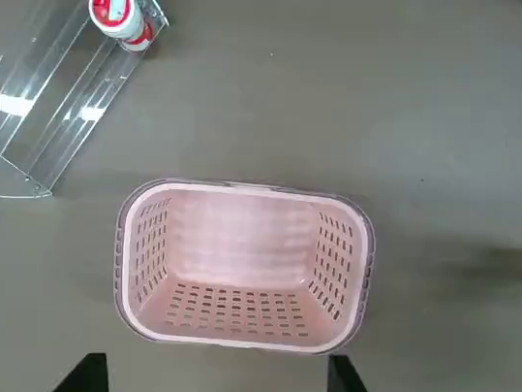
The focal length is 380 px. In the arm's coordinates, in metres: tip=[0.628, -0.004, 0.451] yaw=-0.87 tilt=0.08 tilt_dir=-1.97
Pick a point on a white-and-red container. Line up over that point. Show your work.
White-and-red container: at (120, 19)
Going straight down, the gripper lands at: (229, 215)
Gap right in the image ≈ -0.121 m
Gap up in the image ≈ 0.244 m
Image right, in the arm's axes = (cos(yaw), sin(yaw)) = (cos(-0.87), sin(-0.87)) = (0.645, -0.764)
Image up, in the arm's axes = (-sin(yaw), cos(yaw)) = (0.764, 0.645)
Move = gap right · image right + gap up · image up = -0.121 · (0.645, -0.764) + 0.244 · (0.764, 0.645) = (0.108, 0.250) m
Target = tip + move = (0.628, -0.004) + (0.108, 0.250) = (0.736, 0.246) m
Distance to move = √(0.108² + 0.250²) = 0.272 m
Already lined up (within 0.02 m)? 0.272 ≥ 0.02, so no
